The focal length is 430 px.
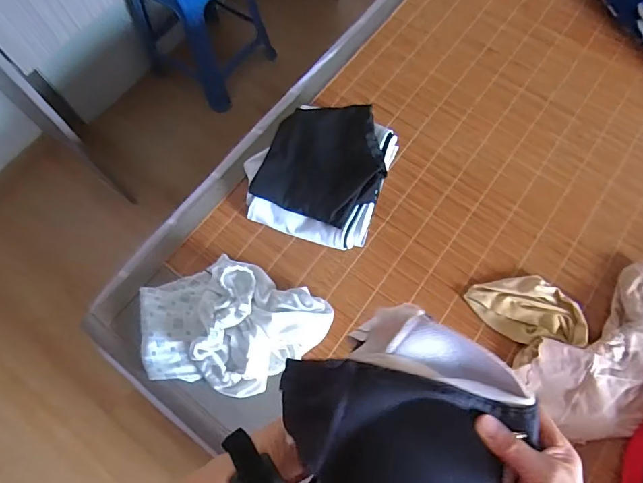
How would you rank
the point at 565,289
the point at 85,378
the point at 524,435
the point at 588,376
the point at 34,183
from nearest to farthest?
the point at 524,435
the point at 588,376
the point at 565,289
the point at 85,378
the point at 34,183

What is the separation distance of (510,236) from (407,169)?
0.755 feet

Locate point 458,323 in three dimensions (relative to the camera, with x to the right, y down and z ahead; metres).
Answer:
(0.233, 0.139, 0.734)

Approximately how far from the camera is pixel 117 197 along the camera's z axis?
4.712 ft

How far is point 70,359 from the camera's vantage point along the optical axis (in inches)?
50.29

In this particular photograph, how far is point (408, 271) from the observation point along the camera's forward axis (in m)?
0.778

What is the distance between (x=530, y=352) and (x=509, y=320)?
0.063 m

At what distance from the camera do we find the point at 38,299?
1.318 metres

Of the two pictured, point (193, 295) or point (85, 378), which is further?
point (85, 378)

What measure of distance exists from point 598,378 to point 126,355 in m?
0.767

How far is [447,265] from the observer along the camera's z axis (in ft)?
2.566

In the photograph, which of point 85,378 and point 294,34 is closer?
point 85,378

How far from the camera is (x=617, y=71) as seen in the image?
944 millimetres

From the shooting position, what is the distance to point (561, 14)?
997mm

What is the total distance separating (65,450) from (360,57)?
1.313 metres

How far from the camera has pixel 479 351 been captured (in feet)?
1.090

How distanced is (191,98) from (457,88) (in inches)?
38.48

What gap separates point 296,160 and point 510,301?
454 millimetres

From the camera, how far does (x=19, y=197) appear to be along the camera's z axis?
1.388m

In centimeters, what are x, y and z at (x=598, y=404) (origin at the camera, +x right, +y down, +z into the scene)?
(42.7, 25.1, 66.8)

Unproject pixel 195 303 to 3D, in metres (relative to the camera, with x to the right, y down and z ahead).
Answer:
(-0.208, 0.102, 0.713)

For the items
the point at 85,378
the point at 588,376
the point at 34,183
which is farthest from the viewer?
the point at 34,183

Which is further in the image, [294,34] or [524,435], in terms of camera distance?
[294,34]
